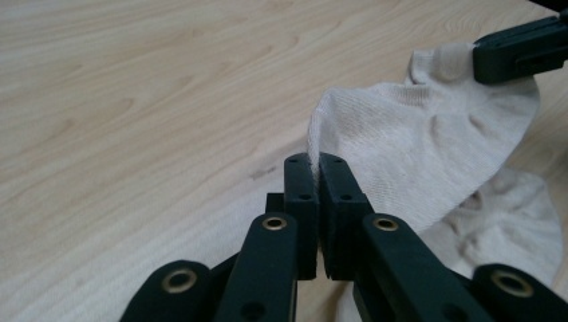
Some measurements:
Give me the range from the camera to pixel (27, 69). 233mm
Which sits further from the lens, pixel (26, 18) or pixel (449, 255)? Pixel (26, 18)
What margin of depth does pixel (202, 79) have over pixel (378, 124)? 99mm
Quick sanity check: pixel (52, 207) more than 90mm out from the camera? Yes
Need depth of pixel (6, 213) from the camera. 161mm
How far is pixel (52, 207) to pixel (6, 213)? 23mm
